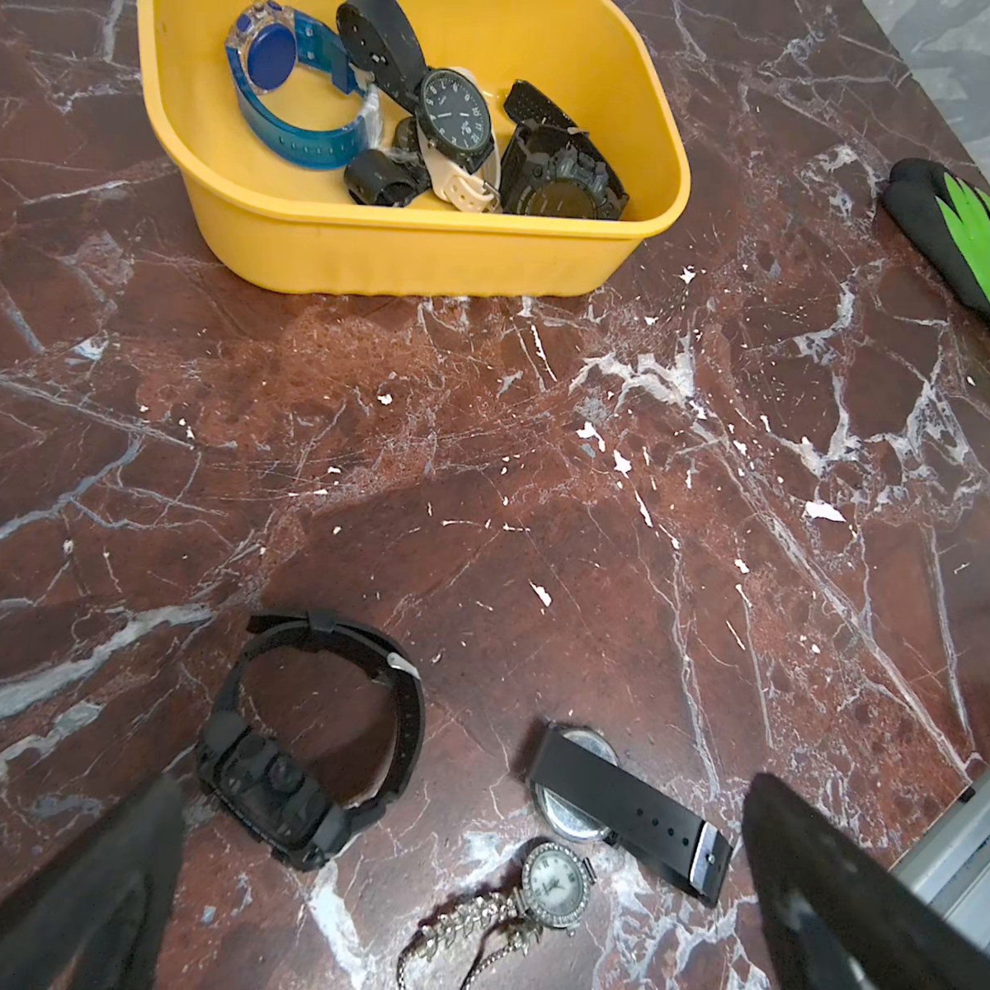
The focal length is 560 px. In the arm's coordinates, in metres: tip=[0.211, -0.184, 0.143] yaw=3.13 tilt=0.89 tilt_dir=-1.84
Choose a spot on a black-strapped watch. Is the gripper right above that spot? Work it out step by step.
Black-strapped watch: pixel (248, 771)
Where the gripper would land: (360, 763)
Gap right in the image ≈ -0.039 m
Gap up in the image ≈ 0.001 m
Image right, in the arm's axes = (cos(yaw), sin(yaw)) = (cos(3.13), sin(3.13)) = (-1.000, 0.012)
Image up, in the arm's axes = (-sin(yaw), cos(yaw)) = (-0.012, -1.000)
Move = gap right · image right + gap up · image up = -0.039 · (-1.000, 0.012) + 0.001 · (-0.012, -1.000) = (0.039, -0.001) m
Target = tip + move = (0.211, -0.184) + (0.039, -0.001) = (0.250, -0.185) m
Distance to move = √(0.039² + (-0.001)²) = 0.039 m
Lined up (within 0.02 m)? 0.039 ≥ 0.02, so no
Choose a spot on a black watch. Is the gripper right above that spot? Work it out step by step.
Black watch: pixel (440, 97)
Where the gripper would land: (360, 763)
Gap right in the image ≈ 0.012 m
Gap up in the image ≈ 0.282 m
Image right, in the arm's axes = (cos(yaw), sin(yaw)) = (cos(3.13), sin(3.13)) = (-1.000, 0.012)
Image up, in the arm's axes = (-sin(yaw), cos(yaw)) = (-0.012, -1.000)
Move = gap right · image right + gap up · image up = 0.012 · (-1.000, 0.012) + 0.282 · (-0.012, -1.000) = (-0.015, -0.282) m
Target = tip + move = (0.211, -0.184) + (-0.015, -0.282) = (0.196, -0.466) m
Distance to move = √((-0.015)² + (-0.282)²) = 0.282 m
Lined up (within 0.02 m)? 0.282 ≥ 0.02, so no
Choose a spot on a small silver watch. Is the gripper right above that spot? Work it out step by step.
Small silver watch: pixel (550, 898)
Where the gripper would land: (360, 763)
Gap right in the image ≈ 0.074 m
Gap up in the image ≈ -0.044 m
Image right, in the arm's axes = (cos(yaw), sin(yaw)) = (cos(3.13), sin(3.13)) = (-1.000, 0.012)
Image up, in the arm's axes = (-sin(yaw), cos(yaw)) = (-0.012, -1.000)
Move = gap right · image right + gap up · image up = 0.074 · (-1.000, 0.012) + (-0.044) · (-0.012, -1.000) = (-0.073, 0.045) m
Target = tip + move = (0.211, -0.184) + (-0.073, 0.045) = (0.138, -0.139) m
Distance to move = √((-0.073)² + 0.045²) = 0.086 m
Lined up (within 0.02 m)? 0.086 ≥ 0.02, so no
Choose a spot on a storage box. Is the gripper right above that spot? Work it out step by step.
Storage box: pixel (281, 221)
Where the gripper would land: (360, 763)
Gap right in the image ≈ -0.051 m
Gap up in the image ≈ 0.180 m
Image right, in the arm's axes = (cos(yaw), sin(yaw)) = (cos(3.13), sin(3.13)) = (-1.000, 0.012)
Image up, in the arm's axes = (-sin(yaw), cos(yaw)) = (-0.012, -1.000)
Move = gap right · image right + gap up · image up = -0.051 · (-1.000, 0.012) + 0.180 · (-0.012, -1.000) = (0.049, -0.181) m
Target = tip + move = (0.211, -0.184) + (0.049, -0.181) = (0.260, -0.365) m
Distance to move = √(0.049² + (-0.181)²) = 0.188 m
Lined up (within 0.02 m)? 0.188 ≥ 0.02, so no
